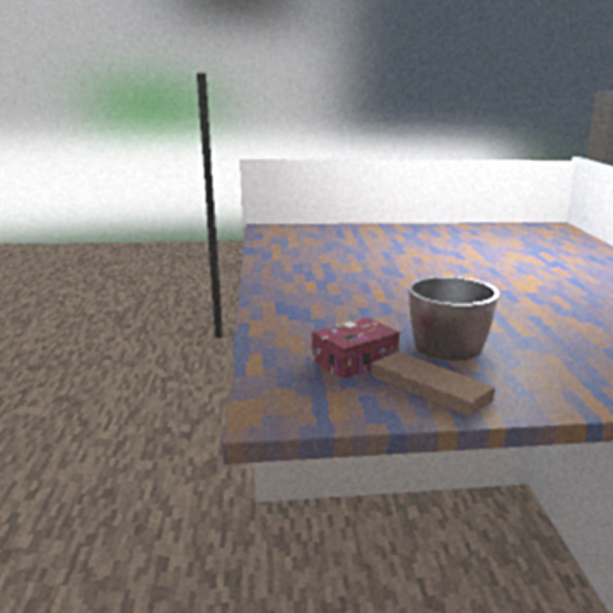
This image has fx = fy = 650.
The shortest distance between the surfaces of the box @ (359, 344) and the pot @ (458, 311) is 3.8 cm.
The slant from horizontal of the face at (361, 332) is 1°.
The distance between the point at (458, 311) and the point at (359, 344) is 15.4 cm.
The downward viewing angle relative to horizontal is 20°.
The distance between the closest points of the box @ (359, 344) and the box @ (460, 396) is 0.8 cm.
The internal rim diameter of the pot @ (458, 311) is 13.0 cm.
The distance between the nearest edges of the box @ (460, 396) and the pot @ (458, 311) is 5.1 cm.
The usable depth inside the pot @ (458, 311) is 9.3 cm.
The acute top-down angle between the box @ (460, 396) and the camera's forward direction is 43°.
